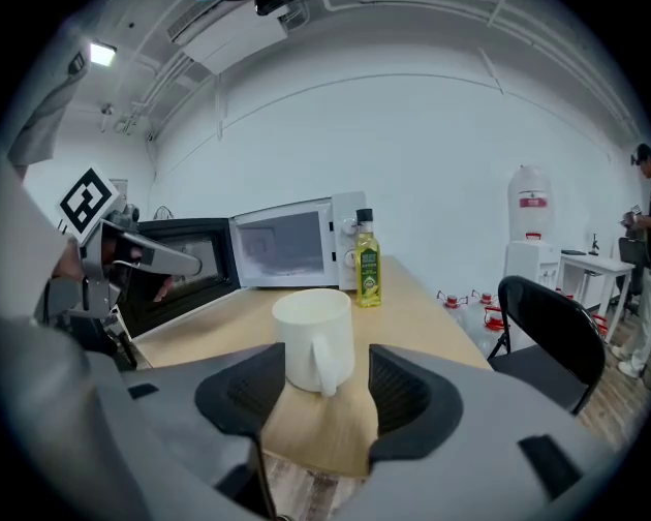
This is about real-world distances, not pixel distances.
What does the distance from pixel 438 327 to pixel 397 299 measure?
0.128 meters

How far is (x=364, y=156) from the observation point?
2.908 ft

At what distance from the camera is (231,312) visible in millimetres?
343

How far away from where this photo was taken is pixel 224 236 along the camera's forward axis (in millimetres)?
429

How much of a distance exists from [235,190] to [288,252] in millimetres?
929

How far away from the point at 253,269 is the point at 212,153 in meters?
1.516

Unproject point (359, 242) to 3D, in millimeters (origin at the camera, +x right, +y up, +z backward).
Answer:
(68, 37, -312)

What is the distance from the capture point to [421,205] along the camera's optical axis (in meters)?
0.854

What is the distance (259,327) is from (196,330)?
149mm

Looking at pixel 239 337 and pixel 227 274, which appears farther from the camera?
pixel 227 274

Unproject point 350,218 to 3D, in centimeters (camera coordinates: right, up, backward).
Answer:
(5.7, 9.5, -34.5)

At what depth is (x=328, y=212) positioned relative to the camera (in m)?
0.392

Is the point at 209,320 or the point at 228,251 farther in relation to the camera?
the point at 228,251

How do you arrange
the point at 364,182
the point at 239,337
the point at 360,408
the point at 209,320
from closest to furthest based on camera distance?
the point at 360,408
the point at 239,337
the point at 209,320
the point at 364,182

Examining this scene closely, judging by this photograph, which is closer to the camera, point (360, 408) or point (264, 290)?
point (360, 408)

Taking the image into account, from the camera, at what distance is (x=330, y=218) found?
1.292 feet

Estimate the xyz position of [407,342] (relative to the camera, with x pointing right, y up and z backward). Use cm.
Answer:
(11.6, -11.6, -19.0)

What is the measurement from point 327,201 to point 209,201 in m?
1.493

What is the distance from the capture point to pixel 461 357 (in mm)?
137

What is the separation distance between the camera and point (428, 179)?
0.812 metres

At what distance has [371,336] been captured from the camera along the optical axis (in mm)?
218

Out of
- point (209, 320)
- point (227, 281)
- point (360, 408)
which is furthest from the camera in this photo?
point (227, 281)

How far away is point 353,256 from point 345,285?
0.080m
